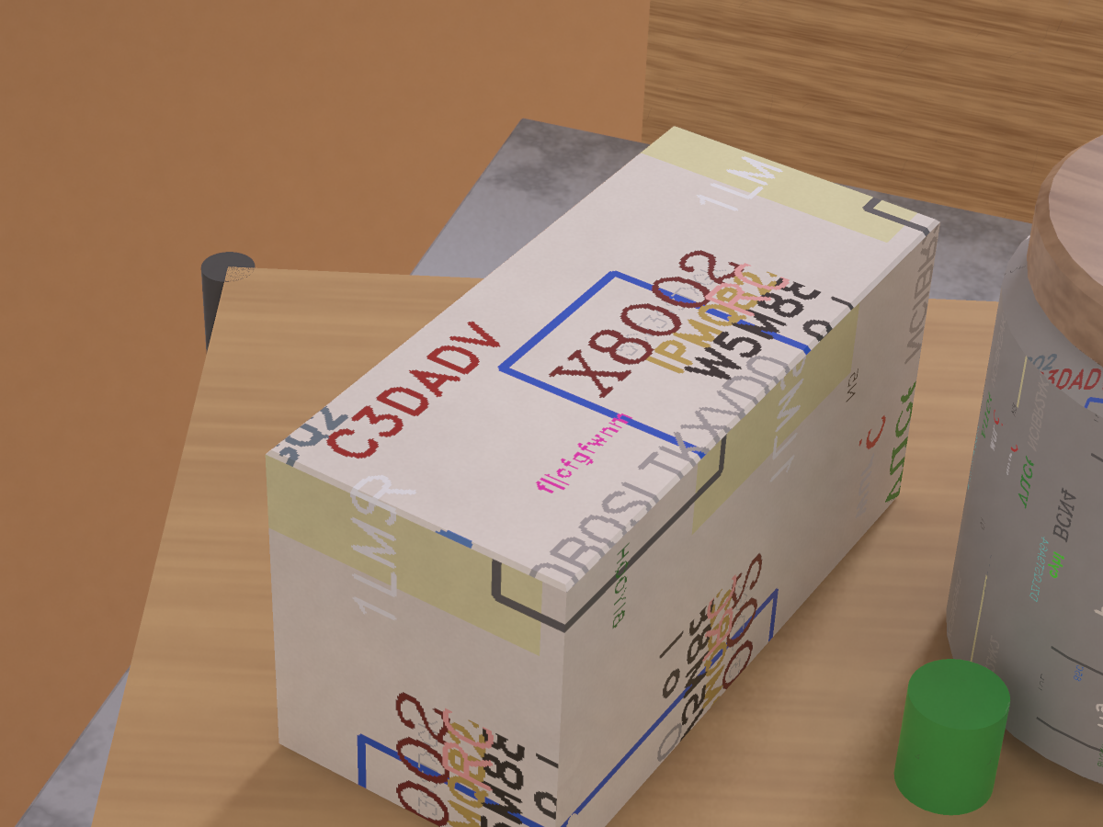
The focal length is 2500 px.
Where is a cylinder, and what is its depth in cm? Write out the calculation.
Location: (951, 736)
Edges: (935, 812), (965, 661)
Apparent size = √((965 - 935)² + (812 - 661)²) = 154 px
Physical size ≈ 2.9 cm
Depth = focal length · physical size / apparent size = 2500 · 2.9 / 154 = 47.1 cm
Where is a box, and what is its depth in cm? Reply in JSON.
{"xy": [594, 487], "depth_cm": 43.2}
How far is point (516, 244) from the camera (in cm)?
110.9
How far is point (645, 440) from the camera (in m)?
0.44
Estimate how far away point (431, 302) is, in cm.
60.2
